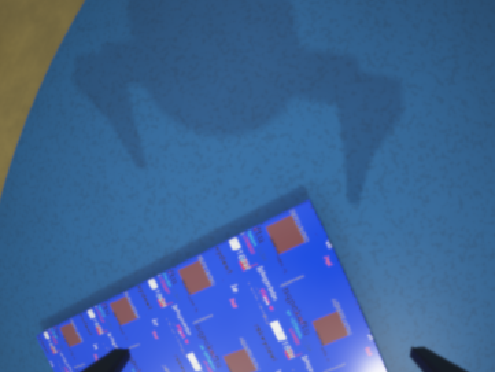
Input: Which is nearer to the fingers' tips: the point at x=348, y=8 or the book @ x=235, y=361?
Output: the book @ x=235, y=361
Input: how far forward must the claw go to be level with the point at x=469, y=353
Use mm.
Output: around 58 mm
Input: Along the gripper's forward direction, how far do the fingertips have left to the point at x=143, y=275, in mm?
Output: around 107 mm
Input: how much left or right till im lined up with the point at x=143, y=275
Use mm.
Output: left: 81 mm
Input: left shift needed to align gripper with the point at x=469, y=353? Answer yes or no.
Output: no
